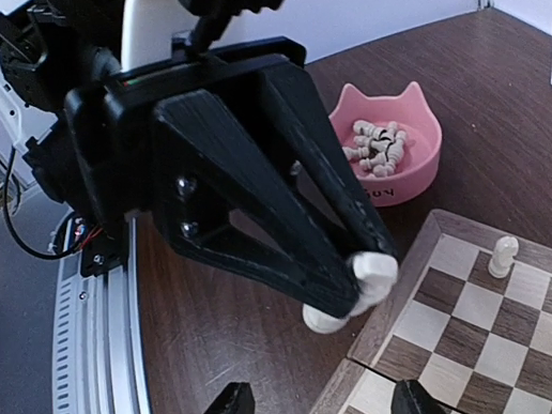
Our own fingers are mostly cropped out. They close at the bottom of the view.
Question: Forward gap along the gripper's axis between gripper tips and the pale pawn at x=506, y=250? Roughly is fine. Say it as you would aloud.
Answer: one hundred twenty-eight millimetres

Question: Would the pink bowl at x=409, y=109 remain out ahead of the end effector after it moves 510 millimetres forward?
Answer: nope

Question: The pale pawn at x=506, y=250, left or right of the fingertips, and how much? Roughly is fine. Say it as you would aloud.
Answer: right by one hundred twenty-five millimetres

Question: Which direction, up or down in its own view, must the hand go to point right at the pink bowl?
Answer: up

